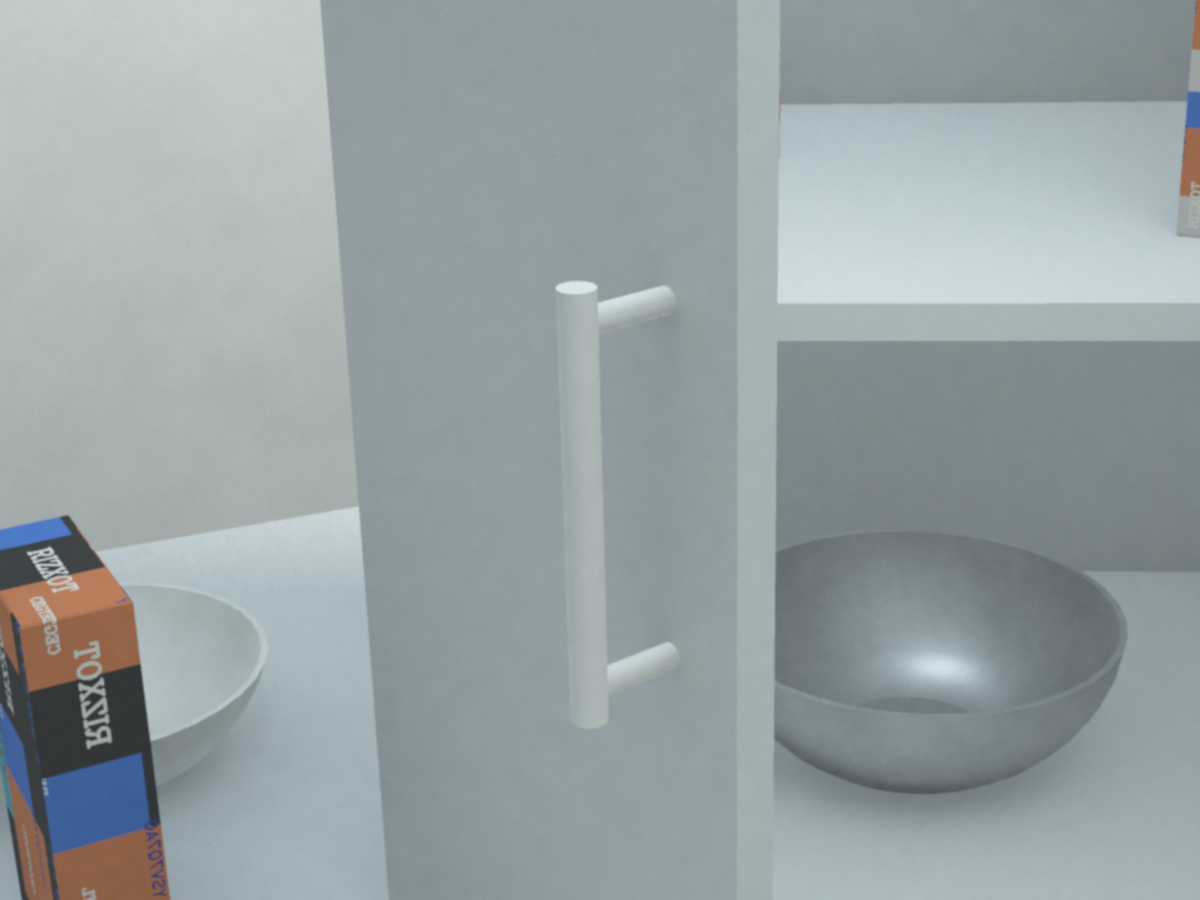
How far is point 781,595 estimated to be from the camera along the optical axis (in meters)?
0.938

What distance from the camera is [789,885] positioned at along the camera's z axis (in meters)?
0.800

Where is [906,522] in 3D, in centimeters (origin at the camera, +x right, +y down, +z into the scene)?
(15.9, 3.8, 105.1)

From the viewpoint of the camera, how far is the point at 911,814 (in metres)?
0.845

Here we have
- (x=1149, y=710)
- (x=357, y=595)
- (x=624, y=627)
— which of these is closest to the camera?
(x=624, y=627)

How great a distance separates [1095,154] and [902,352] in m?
0.176

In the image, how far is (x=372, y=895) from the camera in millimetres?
825

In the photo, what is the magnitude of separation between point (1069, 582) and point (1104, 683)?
0.305 ft

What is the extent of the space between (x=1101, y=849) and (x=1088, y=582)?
5.16 inches

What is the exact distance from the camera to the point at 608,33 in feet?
1.767

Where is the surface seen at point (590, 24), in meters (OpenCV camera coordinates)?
(-0.003, -0.114, 0.544)

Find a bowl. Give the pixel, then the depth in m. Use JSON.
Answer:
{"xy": [935, 657], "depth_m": 0.943}

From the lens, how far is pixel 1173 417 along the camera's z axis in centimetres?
101.9

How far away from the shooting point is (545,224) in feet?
1.918

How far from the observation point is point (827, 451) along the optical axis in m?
1.040

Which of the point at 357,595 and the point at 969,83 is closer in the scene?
the point at 969,83

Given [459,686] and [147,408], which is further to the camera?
[147,408]

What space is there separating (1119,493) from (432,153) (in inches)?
20.97
